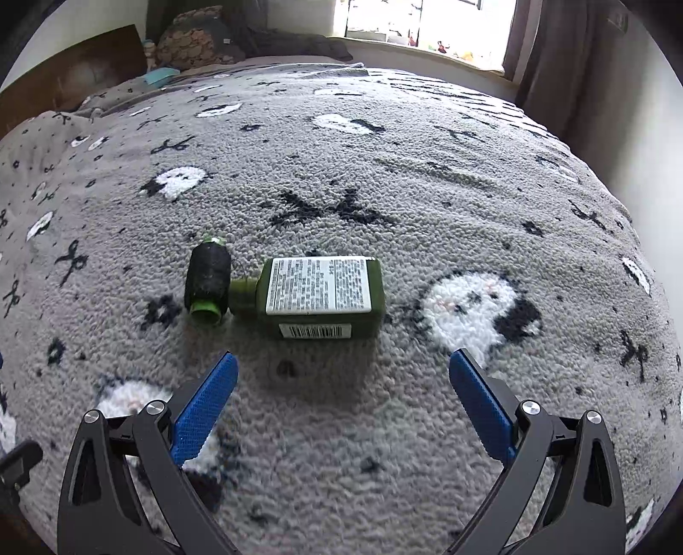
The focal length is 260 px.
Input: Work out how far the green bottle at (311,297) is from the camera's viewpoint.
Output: 5.0 in
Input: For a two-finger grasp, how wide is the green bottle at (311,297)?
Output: 1.7 in
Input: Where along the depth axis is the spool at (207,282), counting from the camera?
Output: 5.2 in
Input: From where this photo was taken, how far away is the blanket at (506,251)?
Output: 7.4 in
